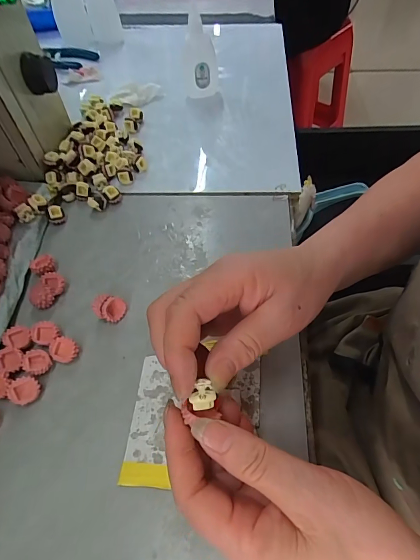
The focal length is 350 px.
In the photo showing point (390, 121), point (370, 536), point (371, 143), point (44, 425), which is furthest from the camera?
point (390, 121)

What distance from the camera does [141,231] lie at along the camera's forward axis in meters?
0.36

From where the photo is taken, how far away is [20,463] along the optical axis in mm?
226

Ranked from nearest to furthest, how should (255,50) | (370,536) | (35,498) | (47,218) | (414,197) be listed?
1. (370,536)
2. (35,498)
3. (414,197)
4. (47,218)
5. (255,50)

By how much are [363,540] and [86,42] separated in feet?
2.34

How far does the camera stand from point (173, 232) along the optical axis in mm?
354

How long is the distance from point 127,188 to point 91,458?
0.27 metres

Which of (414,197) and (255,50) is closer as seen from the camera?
(414,197)

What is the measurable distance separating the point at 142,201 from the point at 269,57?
33.7cm

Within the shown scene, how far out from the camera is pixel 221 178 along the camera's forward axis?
398 mm

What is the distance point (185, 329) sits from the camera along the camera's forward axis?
0.567 ft

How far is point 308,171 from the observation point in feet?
2.72

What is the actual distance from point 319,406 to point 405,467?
0.09 metres

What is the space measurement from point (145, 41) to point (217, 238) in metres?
0.43

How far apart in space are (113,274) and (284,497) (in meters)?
0.24

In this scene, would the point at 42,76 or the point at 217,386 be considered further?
the point at 42,76

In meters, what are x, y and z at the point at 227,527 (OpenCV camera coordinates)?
(0.008, 0.113, 0.142)

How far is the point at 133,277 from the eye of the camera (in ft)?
1.07

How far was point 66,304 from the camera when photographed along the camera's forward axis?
0.31 meters

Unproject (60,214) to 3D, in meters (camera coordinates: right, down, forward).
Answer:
(-0.144, -0.059, 0.366)

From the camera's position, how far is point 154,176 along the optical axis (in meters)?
0.41

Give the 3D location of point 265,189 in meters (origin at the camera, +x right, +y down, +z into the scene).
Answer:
(0.060, -0.090, 0.379)
